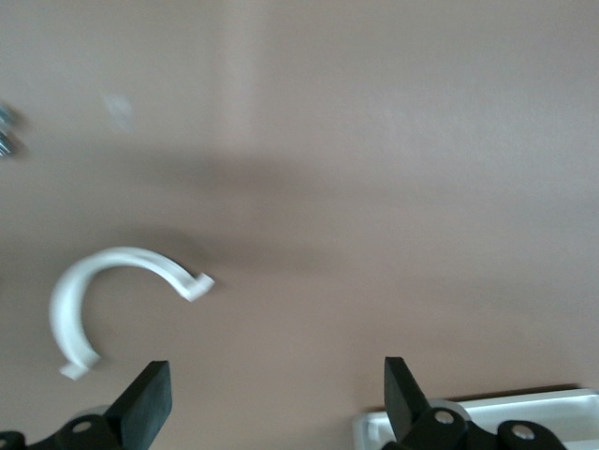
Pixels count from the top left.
The white curved plastic strip lies to the gripper's left.
The photo places the white curved plastic strip at a depth of 0.39 m.
